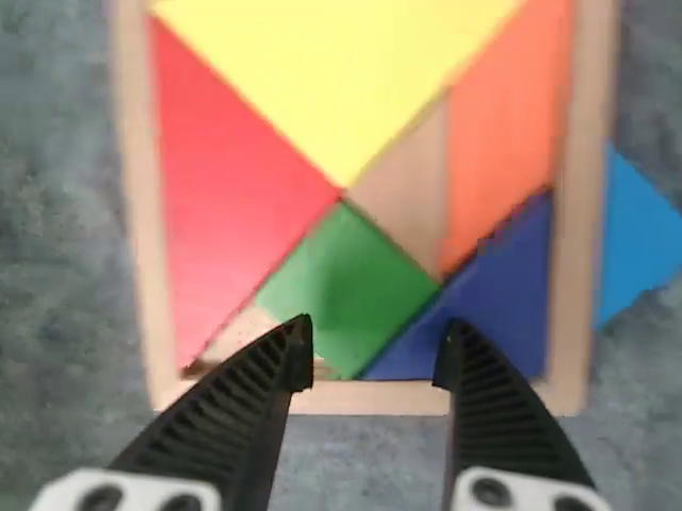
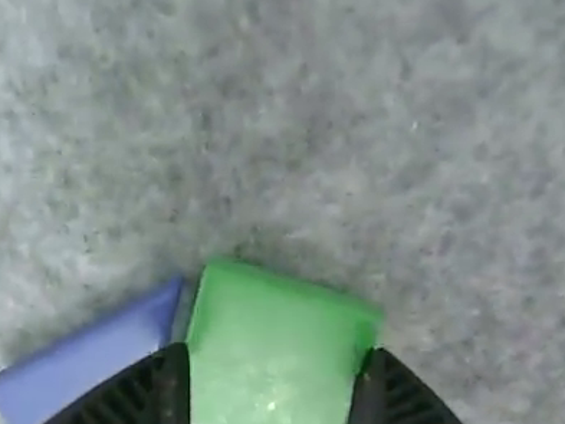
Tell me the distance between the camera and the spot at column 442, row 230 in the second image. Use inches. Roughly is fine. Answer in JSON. {"result_in": 5}
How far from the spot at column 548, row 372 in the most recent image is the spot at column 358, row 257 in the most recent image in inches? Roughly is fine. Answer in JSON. {"result_in": 2}
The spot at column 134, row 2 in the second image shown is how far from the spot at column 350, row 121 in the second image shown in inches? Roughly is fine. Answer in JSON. {"result_in": 2}
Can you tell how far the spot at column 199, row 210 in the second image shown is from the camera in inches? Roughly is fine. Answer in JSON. {"result_in": 5}
